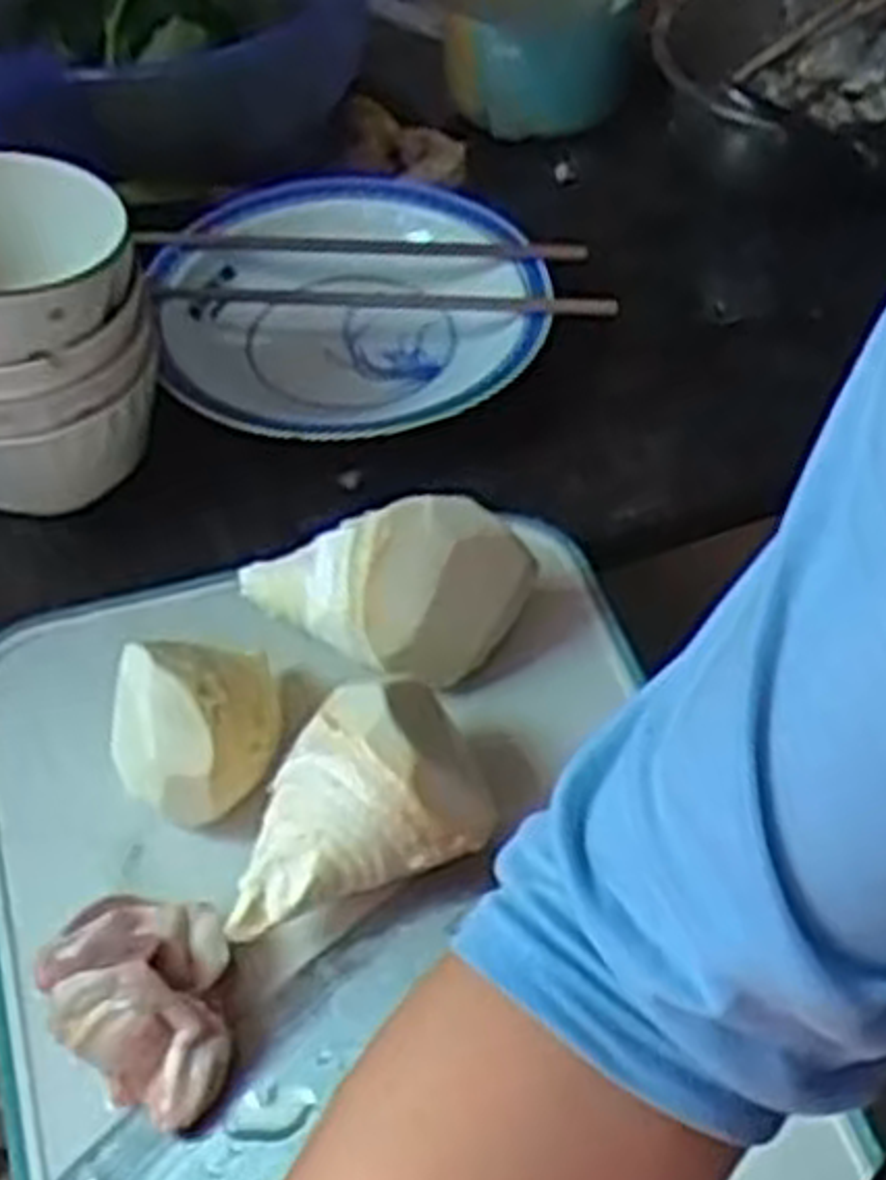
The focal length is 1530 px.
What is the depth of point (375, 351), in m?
0.758
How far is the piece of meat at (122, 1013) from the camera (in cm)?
53.3
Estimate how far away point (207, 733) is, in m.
0.554
